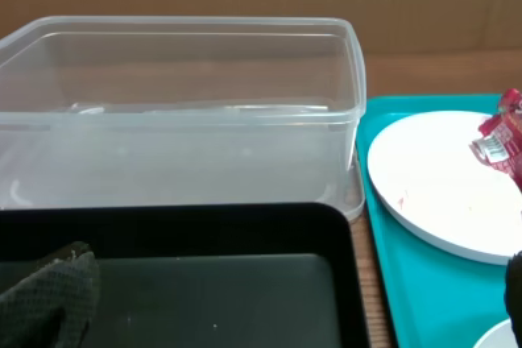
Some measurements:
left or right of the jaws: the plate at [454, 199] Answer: Right.
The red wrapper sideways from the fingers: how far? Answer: Right 18 cm.
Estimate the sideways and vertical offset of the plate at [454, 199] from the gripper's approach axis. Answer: Right 12 cm / down 14 cm.
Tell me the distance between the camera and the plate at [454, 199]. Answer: Roughly 35 cm.
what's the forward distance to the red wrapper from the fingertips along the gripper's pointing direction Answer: Roughly 25 cm.
